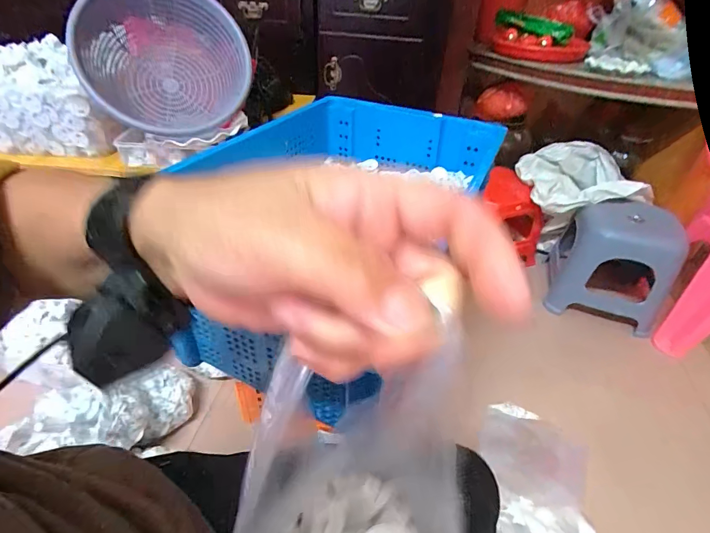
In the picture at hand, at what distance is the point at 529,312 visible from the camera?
1.279 meters

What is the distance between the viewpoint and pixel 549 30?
135.0cm

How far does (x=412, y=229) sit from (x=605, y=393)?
130.1 centimetres

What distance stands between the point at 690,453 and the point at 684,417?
0.089 meters

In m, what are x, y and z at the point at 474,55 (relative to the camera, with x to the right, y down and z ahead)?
(0.417, -0.732, 1.354)

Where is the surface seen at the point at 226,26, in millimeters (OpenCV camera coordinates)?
(-242, -451, 732)

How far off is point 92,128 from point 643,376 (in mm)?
1498

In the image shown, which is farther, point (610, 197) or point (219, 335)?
point (610, 197)

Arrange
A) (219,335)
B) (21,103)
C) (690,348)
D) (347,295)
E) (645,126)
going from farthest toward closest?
(645,126)
(690,348)
(21,103)
(219,335)
(347,295)

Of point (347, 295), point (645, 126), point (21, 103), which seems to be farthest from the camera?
point (645, 126)

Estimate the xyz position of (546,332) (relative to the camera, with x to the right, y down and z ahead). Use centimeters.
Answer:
(61.1, 21.1, 124.5)

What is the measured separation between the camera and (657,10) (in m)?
1.187

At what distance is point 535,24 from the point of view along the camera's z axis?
1355 millimetres

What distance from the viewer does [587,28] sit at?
1.434m

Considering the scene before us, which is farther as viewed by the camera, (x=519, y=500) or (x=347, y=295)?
(x=519, y=500)

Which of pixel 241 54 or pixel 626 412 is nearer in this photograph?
pixel 241 54

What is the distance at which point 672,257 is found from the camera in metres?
1.057

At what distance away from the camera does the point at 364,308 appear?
122mm

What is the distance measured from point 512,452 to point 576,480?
0.444 feet

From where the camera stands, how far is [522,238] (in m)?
1.337

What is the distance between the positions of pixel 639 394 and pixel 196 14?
57.18 inches

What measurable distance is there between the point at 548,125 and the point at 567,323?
85.1 centimetres

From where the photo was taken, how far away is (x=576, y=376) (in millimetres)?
1193
